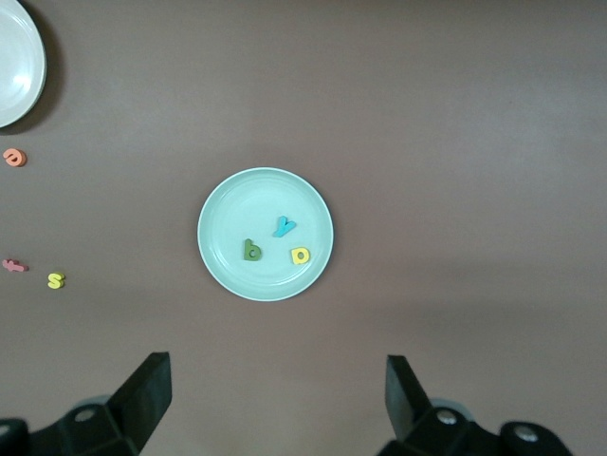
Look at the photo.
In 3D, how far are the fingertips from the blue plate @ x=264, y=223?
Around 0.400m, I'd say.

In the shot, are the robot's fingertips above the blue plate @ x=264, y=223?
No.

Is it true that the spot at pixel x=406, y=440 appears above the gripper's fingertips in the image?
No.

